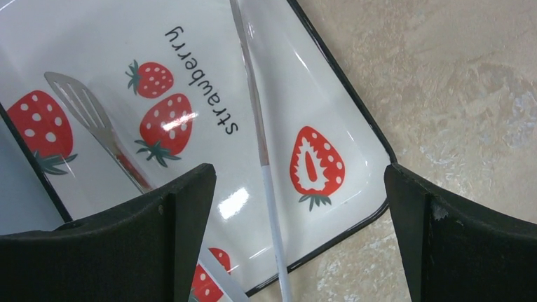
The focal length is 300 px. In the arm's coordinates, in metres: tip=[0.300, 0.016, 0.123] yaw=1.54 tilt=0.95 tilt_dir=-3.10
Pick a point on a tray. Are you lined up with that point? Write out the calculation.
Tray: at (125, 28)
Going straight down, the gripper lands at: (314, 163)
Gap right in the image ≈ -0.168 m
Gap up in the image ≈ 0.121 m
Image right, in the arm's axes = (cos(yaw), sin(yaw)) = (cos(1.54), sin(1.54)) = (0.031, 1.000)
Image up, in the arm's axes = (-sin(yaw), cos(yaw)) = (-1.000, 0.031)
Move = gap right · image right + gap up · image up = -0.168 · (0.031, 1.000) + 0.121 · (-1.000, 0.031) = (-0.126, -0.164) m
Goal = tip + move = (0.300, 0.016) + (-0.126, -0.164) = (0.174, -0.148) m
Distance to move = √((-0.126)² + (-0.164)²) = 0.207 m
Lined up (within 0.02 m)? 0.207 ≥ 0.02, so no
